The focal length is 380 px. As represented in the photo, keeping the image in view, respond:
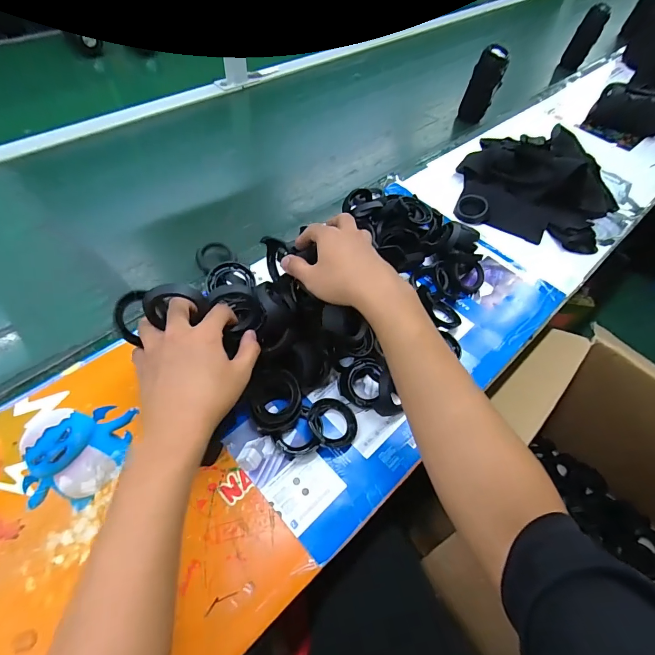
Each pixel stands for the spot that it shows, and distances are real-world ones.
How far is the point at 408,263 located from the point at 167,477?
1.512ft

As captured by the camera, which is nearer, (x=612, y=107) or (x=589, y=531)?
(x=589, y=531)

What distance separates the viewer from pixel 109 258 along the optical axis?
597 mm

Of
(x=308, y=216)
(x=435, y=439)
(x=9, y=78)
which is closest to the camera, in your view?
(x=435, y=439)

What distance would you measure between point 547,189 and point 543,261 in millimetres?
147

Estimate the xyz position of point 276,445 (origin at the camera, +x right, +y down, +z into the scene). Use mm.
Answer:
(-60, 140, 446)

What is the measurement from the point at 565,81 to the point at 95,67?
140.1 centimetres

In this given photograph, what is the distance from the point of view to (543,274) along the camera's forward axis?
650 mm

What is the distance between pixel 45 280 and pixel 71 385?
183mm

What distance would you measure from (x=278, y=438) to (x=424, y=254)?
356 millimetres

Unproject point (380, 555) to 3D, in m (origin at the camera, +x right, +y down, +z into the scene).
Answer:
(0.076, 0.324, 0.536)

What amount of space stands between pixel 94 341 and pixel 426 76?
1.123 m

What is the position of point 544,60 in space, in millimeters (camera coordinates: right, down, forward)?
(1228, -1512, 2137)

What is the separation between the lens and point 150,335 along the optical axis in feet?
1.183

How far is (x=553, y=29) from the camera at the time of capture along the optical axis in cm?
206.4

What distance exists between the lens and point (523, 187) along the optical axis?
2.306 ft

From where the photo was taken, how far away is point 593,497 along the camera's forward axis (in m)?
0.799

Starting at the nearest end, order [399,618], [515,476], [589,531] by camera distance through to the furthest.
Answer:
[515,476]
[399,618]
[589,531]

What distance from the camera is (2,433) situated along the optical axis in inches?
16.87

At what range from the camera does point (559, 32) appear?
6.807 ft

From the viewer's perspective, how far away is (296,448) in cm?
44.3

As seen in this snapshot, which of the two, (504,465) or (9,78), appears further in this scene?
(9,78)
